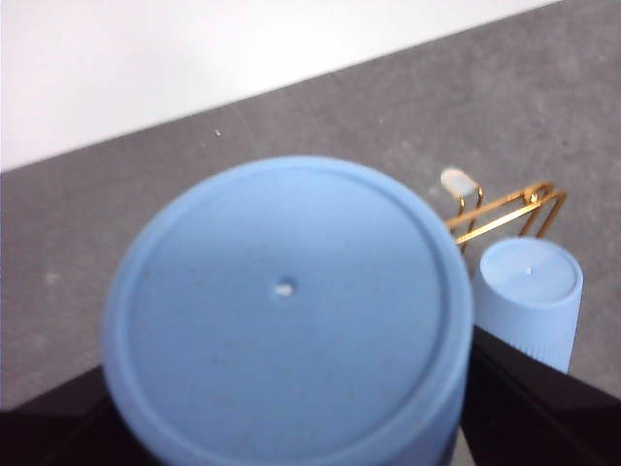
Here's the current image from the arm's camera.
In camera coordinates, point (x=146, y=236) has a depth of 75 mm.
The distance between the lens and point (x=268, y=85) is 638 mm.
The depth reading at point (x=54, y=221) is 507 mm.
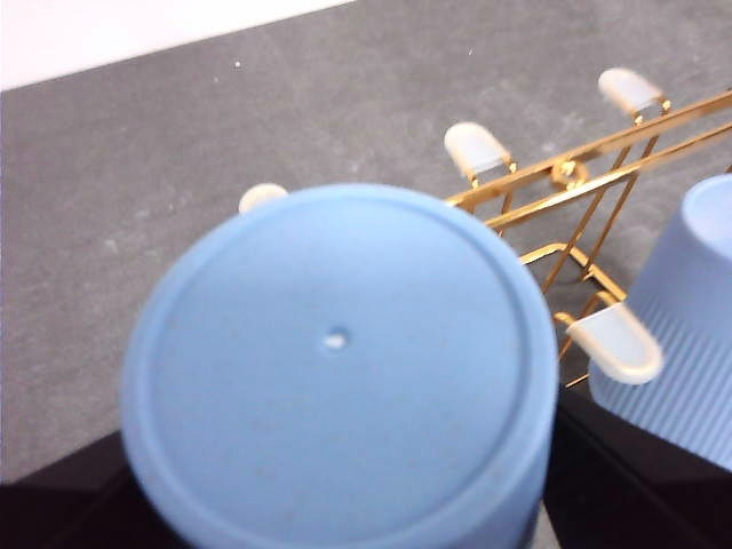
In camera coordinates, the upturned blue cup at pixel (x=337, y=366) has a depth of 76 mm.
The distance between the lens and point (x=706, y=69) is 477 mm.
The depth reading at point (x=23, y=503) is 71 mm.
